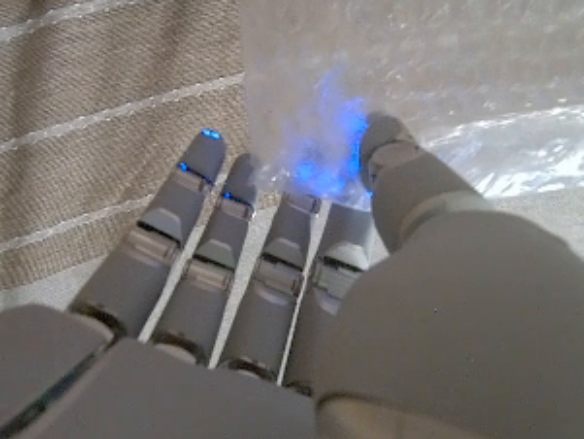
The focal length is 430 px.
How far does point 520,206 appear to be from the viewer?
0.683m

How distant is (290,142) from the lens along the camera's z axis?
135 mm

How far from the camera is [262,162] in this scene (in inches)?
5.37

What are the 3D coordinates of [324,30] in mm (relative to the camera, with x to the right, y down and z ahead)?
(9, -51, 134)

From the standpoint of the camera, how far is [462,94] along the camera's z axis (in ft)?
0.435

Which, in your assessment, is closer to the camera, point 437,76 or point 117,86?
point 437,76

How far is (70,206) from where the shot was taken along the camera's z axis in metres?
0.563

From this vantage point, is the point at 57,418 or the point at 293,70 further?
the point at 293,70

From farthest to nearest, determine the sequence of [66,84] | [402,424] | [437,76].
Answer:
1. [66,84]
2. [437,76]
3. [402,424]

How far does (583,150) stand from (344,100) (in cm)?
7.6

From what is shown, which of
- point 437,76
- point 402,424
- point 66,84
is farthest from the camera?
point 66,84

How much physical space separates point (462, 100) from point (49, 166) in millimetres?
548

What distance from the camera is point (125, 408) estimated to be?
58 mm

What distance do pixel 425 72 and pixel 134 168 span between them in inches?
19.72

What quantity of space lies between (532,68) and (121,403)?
0.455 feet

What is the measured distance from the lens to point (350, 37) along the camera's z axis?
0.438 ft

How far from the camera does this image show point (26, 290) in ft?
1.886

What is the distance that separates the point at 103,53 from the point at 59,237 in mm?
225

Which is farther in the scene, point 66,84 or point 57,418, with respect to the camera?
point 66,84

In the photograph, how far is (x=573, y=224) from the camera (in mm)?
709

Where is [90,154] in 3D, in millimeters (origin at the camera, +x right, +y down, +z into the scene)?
(-258, -74, 554)

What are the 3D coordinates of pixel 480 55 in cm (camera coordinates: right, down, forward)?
(5.5, -4.4, 13.4)

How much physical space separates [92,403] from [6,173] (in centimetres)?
58.7
